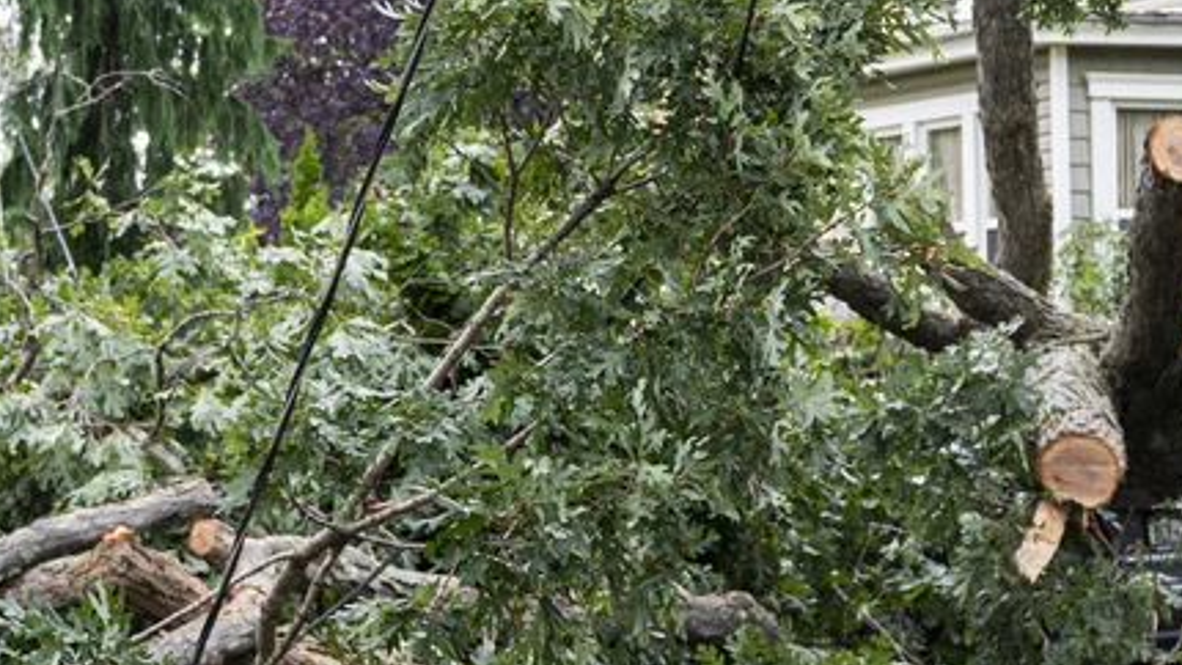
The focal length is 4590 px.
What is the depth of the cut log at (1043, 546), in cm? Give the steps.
Edges: (1059, 504), (1023, 579)
Actual size ~ 24.0 cm
Apparent size = sqrt((1059 - 1023)**2 + (579 - 504)**2) = 83 px
Distance = focal length * actual size / apparent size = 4590 * 24.0 / 83 = 1327.2 cm
